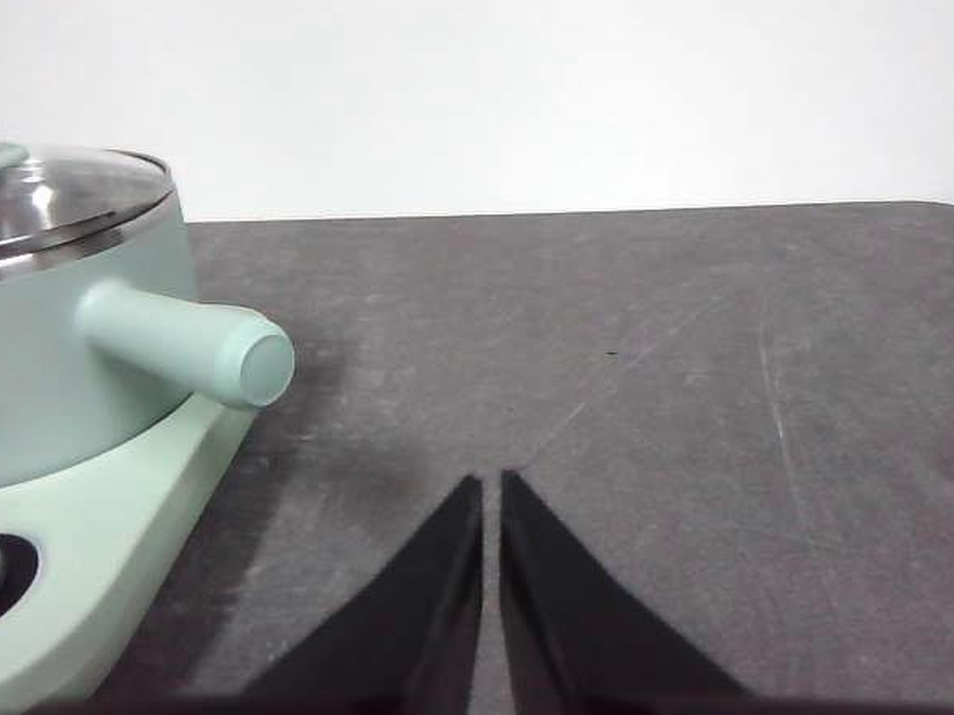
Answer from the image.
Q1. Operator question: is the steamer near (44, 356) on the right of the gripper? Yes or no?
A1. no

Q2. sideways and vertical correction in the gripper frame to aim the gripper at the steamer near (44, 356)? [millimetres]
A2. 163 millimeters to the left and 37 millimeters down

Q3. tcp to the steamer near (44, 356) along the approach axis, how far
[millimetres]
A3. about 143 millimeters

